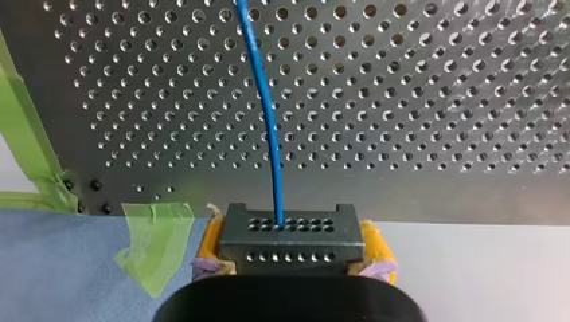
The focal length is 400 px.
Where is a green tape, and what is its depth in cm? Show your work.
Pixel: (160, 222)
Edges: (147, 292), (159, 204)
Size in the image = √((159 − 147)² + (292 − 204)²) = 89 px
Real size ≈ 8.8 cm
Distance = focal length × real size ÷ size in the image = 400 × 8.8 ÷ 89 = 39.6 cm
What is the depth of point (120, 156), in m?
0.373
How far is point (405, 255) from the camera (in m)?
0.426
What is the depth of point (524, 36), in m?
0.280
